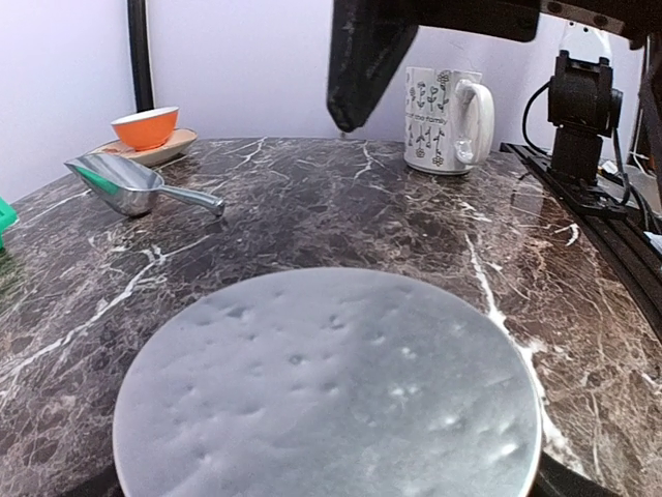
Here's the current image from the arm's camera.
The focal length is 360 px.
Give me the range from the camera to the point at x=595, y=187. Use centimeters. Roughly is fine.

Looks like 33 cm.

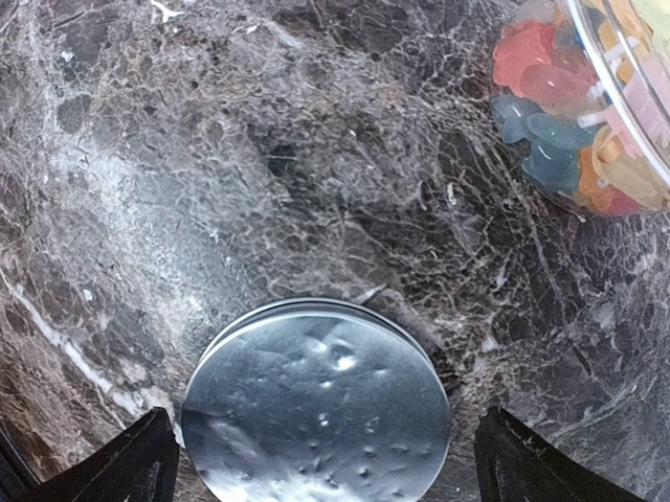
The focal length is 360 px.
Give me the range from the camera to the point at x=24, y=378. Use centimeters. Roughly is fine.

Looks like 11 cm.

